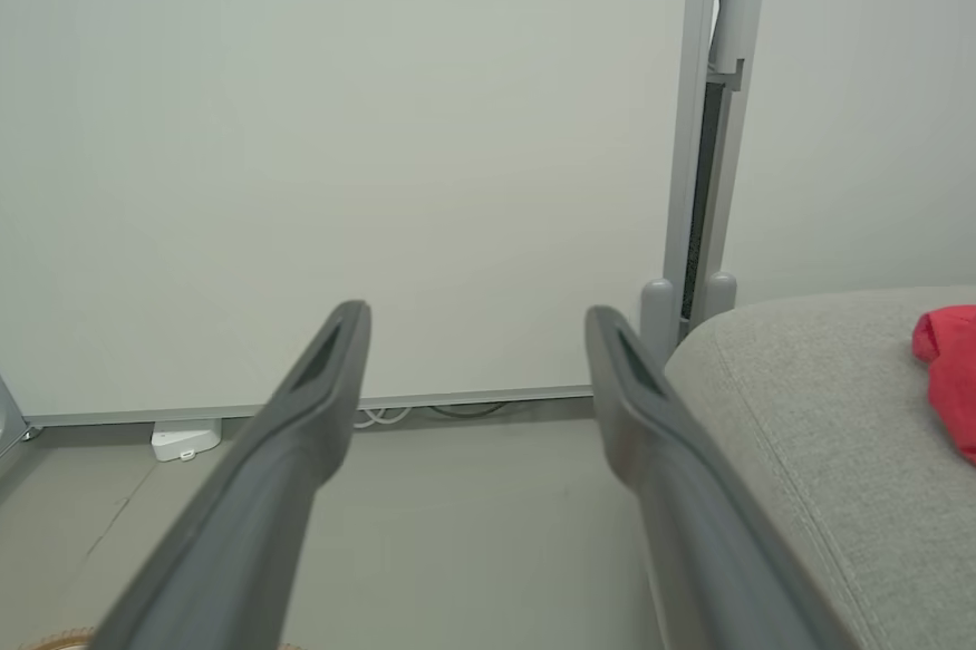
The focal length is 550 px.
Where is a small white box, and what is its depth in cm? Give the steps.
Position in the image: (181, 438)
Endpoints: (151, 442), (219, 437)
Apparent size = sqrt((219 - 151)**2 + (442 - 437)**2) = 68 px
Actual size ~ 9.6 cm
Distance = focal length * actual size / apparent size = 550 * 9.6 / 68 = 77.6 cm
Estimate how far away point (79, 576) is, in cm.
63.5
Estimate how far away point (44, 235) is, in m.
0.662
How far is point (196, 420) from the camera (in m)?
0.828
